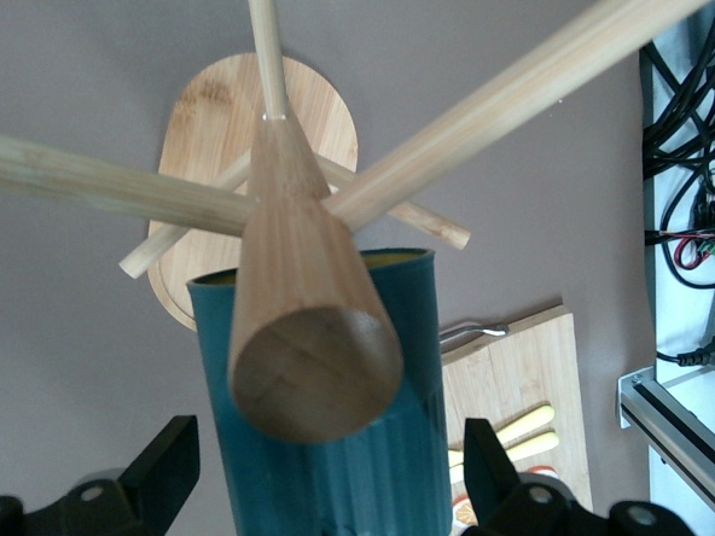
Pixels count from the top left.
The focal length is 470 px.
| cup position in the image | (x=418, y=373) |
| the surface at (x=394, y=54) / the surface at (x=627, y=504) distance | 11.7 in |
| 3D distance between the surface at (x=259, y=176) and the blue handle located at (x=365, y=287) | No blue handle in this image |
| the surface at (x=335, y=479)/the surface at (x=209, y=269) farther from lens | The surface at (x=209, y=269) |
